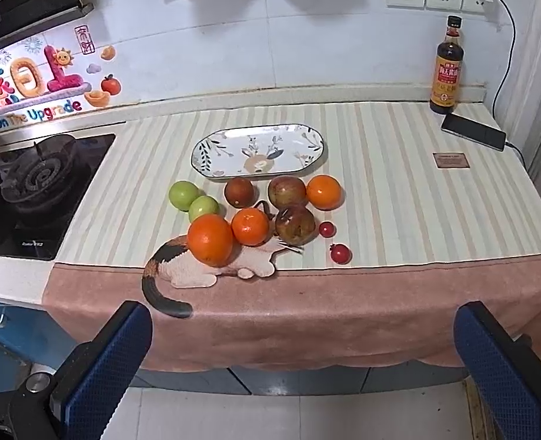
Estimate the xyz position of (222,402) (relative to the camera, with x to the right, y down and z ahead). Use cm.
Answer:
(-17.8, 63.8, 116.3)

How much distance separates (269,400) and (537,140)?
44.65 inches

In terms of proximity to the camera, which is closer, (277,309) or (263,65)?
(277,309)

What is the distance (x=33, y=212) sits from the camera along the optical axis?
2.466 ft

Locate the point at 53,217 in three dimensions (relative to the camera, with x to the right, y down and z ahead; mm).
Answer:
(-501, 1, 733)

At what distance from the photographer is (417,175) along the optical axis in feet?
2.221

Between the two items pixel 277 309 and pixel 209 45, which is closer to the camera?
pixel 277 309

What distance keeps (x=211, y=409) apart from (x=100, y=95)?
3.496ft

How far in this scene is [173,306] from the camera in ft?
1.847

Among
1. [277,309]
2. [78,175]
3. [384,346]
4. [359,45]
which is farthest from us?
[78,175]

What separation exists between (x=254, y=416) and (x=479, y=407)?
78.0 cm

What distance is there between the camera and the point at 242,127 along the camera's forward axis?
0.798m

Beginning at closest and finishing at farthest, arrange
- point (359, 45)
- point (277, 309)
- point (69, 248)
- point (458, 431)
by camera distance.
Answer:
point (277, 309) → point (69, 248) → point (359, 45) → point (458, 431)

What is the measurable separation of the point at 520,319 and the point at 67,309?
0.820 meters

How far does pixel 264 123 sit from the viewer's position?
84.6cm

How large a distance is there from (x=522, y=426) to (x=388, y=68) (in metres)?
0.868

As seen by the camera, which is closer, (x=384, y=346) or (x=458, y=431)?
(x=384, y=346)

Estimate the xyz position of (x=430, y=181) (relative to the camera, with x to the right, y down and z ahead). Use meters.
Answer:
(0.310, -0.073, 0.662)

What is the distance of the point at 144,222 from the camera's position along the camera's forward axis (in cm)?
68.8

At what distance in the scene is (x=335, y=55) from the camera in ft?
2.559

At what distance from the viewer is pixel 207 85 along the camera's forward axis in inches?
34.12

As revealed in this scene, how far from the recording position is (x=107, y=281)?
0.607 metres

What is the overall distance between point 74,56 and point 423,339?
1030mm
